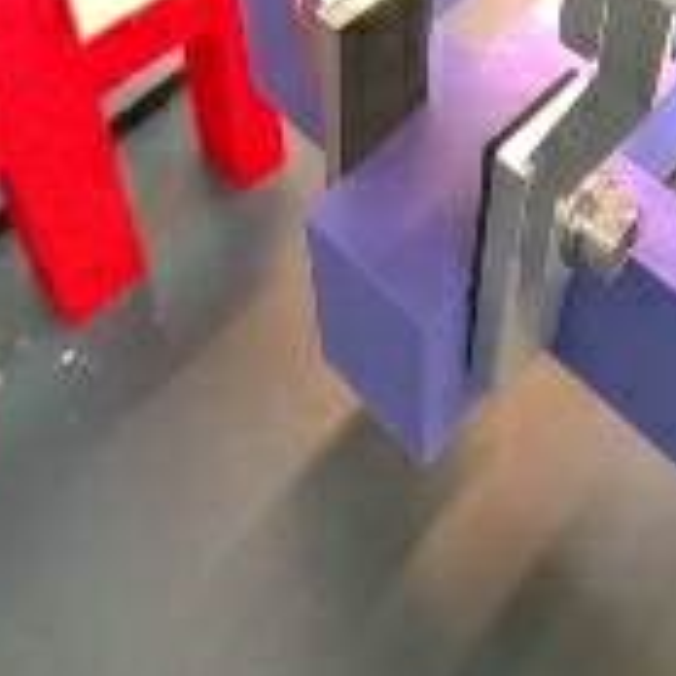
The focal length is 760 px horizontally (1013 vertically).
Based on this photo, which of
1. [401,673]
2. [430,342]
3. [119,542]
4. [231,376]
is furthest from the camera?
[231,376]

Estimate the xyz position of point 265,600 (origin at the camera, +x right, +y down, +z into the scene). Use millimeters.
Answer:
(-19, 53, 202)

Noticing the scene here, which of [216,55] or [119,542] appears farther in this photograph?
[216,55]

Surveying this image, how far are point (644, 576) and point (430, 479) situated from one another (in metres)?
0.062

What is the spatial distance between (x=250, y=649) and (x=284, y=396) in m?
0.064

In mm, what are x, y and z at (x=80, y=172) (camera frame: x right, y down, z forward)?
(-77, -37, 239)

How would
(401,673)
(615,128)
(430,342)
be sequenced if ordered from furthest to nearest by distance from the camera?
(401,673) > (430,342) > (615,128)

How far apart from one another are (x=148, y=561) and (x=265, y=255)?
3.74 inches

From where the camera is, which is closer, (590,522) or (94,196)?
(590,522)

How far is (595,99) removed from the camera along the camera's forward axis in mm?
112

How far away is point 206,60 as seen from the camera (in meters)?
0.269

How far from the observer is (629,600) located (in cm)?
19.4

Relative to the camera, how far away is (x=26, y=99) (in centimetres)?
21.8

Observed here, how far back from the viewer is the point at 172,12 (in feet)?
0.784

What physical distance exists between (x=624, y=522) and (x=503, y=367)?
89 mm

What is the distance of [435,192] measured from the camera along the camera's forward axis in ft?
0.493

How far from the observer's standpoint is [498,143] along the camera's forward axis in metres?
0.122

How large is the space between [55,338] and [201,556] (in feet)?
0.280

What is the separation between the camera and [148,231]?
0.282m

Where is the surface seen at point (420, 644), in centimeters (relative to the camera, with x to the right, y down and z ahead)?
(2.1, 6.0, 19.2)

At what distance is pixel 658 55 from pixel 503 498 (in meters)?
0.128

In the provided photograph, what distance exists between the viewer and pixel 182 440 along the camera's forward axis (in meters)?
0.233
